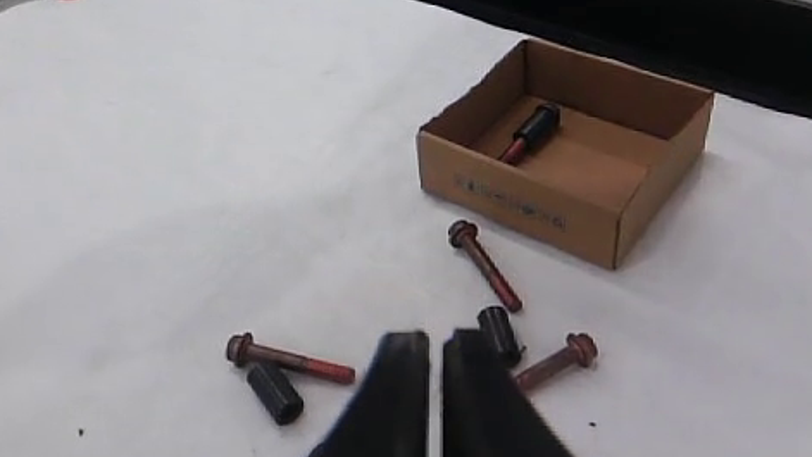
Give me the range from the camera to the reddish-brown bolt seen at <242, 350>. Answer in millimeters. Leave out the unit.
475
Would the cardboard box seen at <611, 112> go between two walls 200 mm apart?
yes
What's the depth to the white cloth seen at <162, 164>? Answer in millimeters. Leave out the unit.
619
